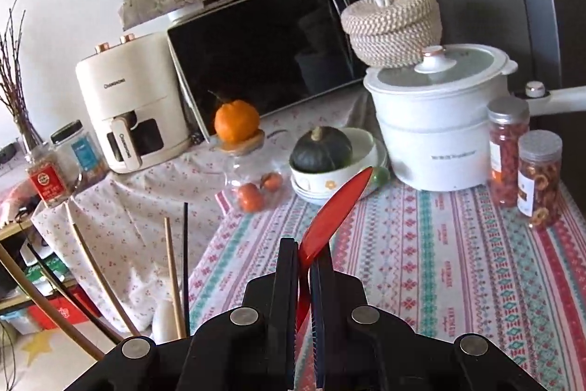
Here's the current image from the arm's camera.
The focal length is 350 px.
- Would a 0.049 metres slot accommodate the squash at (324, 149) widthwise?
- No
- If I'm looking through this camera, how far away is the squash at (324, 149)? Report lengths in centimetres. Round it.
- About 57 centimetres
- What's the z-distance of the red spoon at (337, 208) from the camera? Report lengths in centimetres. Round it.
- About 12 centimetres
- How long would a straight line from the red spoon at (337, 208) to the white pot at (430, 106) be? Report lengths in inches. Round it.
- About 14 inches
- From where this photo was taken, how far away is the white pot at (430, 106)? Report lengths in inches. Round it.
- About 17 inches
